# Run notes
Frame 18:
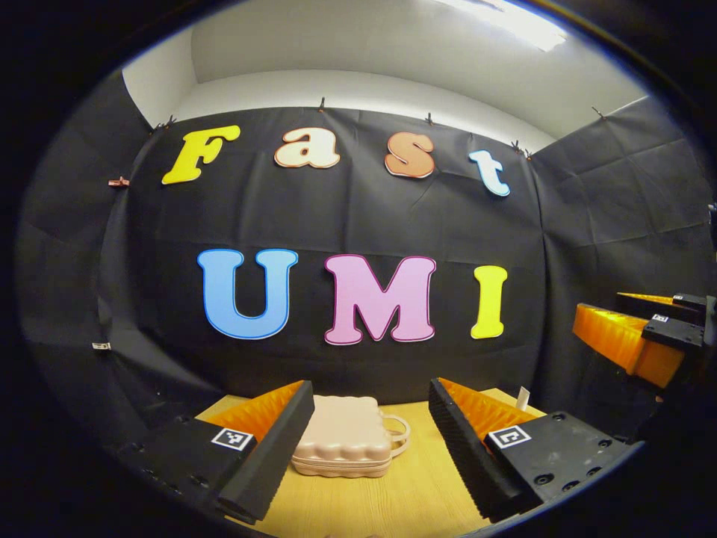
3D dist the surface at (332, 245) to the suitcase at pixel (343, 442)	631 millimetres.
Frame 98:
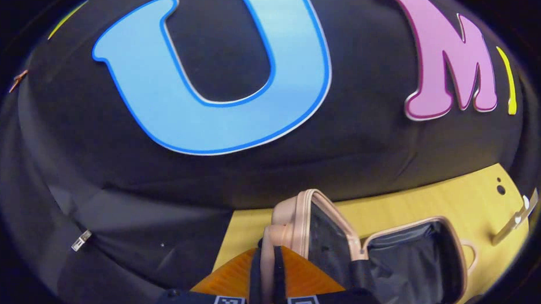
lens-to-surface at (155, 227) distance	450 millimetres.
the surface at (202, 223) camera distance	510 millimetres.
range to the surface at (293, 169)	368 millimetres.
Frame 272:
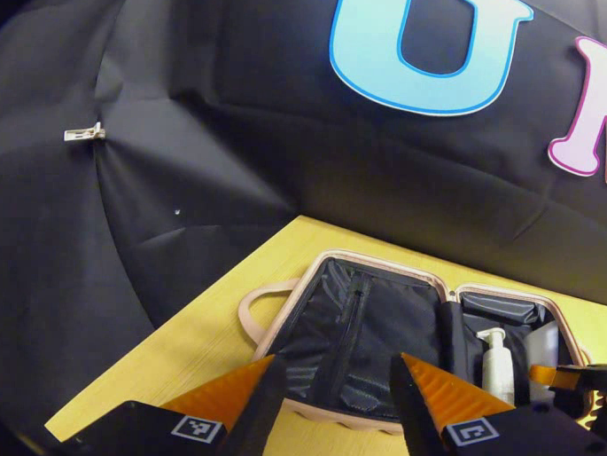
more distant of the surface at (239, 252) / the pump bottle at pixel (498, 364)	The surface at (239, 252).
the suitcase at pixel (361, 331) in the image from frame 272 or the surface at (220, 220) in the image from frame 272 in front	The suitcase at pixel (361, 331) in the image from frame 272.
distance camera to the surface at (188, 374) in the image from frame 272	298 millimetres.
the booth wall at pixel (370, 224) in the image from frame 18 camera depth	807 millimetres.
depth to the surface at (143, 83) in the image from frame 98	208 millimetres.
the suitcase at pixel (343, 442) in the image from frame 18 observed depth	340 millimetres.
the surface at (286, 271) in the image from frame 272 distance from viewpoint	531 millimetres.
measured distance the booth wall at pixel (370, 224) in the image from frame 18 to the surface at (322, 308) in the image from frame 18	352 millimetres.
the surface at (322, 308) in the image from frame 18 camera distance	756 millimetres.
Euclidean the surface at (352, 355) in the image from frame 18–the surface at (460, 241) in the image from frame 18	613 millimetres.
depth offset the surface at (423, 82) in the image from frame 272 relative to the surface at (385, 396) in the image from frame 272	99 millimetres.
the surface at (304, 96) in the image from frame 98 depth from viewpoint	241 millimetres.
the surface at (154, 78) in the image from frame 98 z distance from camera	206 millimetres.
